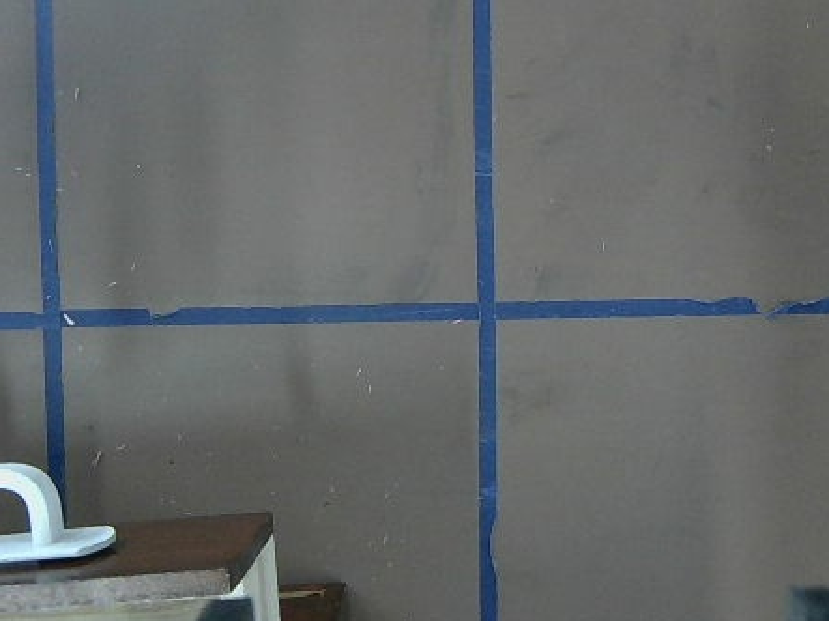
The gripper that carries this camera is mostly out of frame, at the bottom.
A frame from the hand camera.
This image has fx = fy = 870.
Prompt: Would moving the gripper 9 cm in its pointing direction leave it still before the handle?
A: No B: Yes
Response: B

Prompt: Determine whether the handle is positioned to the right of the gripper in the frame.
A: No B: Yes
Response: A

